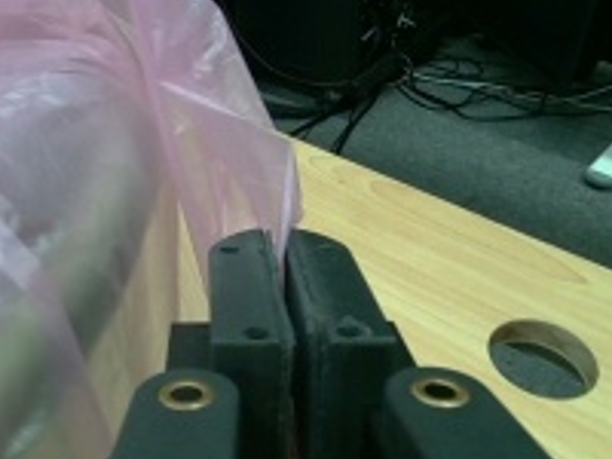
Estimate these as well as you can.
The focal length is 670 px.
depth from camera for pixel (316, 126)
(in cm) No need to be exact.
173 cm

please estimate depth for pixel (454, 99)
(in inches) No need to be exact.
73 in

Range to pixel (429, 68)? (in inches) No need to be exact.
78 in

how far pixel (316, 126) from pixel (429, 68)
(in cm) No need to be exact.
45 cm

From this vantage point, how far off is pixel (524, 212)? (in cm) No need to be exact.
149 cm

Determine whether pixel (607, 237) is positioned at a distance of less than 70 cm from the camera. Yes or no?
no

